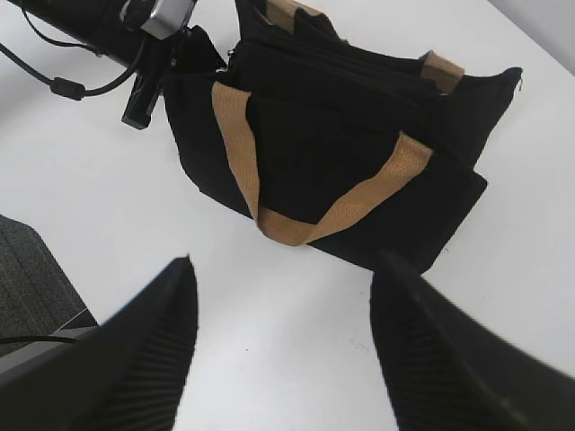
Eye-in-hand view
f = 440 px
Looking at this photo, what's the depth of the surface at (x=349, y=230)? [inches] Just the number. 14.8
How much distance separates the camera from the surface at (x=33, y=197)? [inches] Just the number. 18.8
checking depth order, the surface at (x=263, y=99) or the surface at (x=223, y=329) nearer the camera? surface at (x=263, y=99)
Judging from the image, how far is the surface at (x=117, y=406) from the surface at (x=242, y=225)? [inches] Just the number. 15.5
the surface at (x=242, y=225) or the surface at (x=117, y=406) nearer to camera surface at (x=117, y=406)
